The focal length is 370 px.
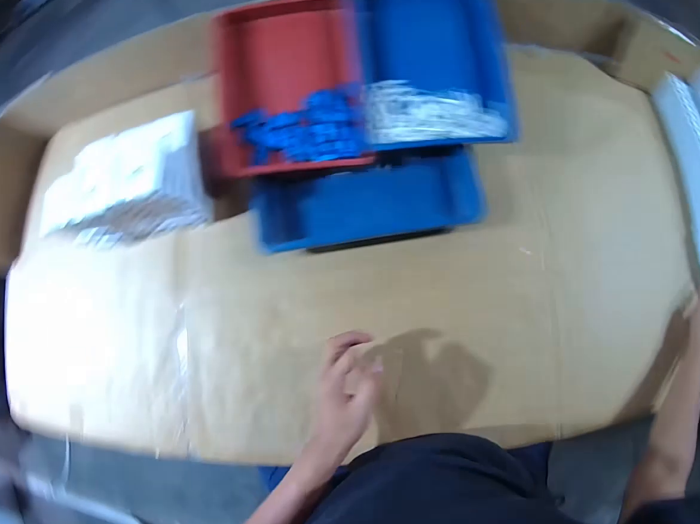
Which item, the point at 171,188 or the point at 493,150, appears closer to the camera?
the point at 171,188

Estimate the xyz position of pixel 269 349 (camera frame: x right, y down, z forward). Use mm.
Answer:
(-126, 137, 557)

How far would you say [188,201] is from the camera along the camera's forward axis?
1.777 ft

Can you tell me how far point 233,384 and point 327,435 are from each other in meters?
0.212

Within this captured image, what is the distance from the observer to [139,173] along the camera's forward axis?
1.523 ft

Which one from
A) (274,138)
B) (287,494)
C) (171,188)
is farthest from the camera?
(274,138)

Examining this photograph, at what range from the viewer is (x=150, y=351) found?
0.573 m

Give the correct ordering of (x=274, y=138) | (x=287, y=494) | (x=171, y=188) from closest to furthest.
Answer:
(x=287, y=494)
(x=171, y=188)
(x=274, y=138)

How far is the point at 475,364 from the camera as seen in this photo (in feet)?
1.679

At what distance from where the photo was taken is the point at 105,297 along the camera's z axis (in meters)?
0.612

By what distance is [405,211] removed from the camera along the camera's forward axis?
1.900 feet

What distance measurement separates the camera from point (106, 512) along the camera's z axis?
3.601ft

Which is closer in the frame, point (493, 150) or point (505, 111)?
point (505, 111)

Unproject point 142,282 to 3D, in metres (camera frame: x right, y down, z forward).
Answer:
(-0.384, 0.035, 0.605)

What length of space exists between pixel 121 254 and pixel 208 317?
241 mm

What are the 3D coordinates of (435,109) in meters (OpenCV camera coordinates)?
(0.136, -0.244, 0.541)

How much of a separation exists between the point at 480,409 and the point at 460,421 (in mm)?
35

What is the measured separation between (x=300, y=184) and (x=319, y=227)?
82 mm

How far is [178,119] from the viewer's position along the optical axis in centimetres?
55.3

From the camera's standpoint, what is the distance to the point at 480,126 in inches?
20.78

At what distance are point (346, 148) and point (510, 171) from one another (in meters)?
0.286

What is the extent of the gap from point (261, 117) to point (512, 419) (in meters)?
0.614

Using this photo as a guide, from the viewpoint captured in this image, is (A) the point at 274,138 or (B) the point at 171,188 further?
(A) the point at 274,138
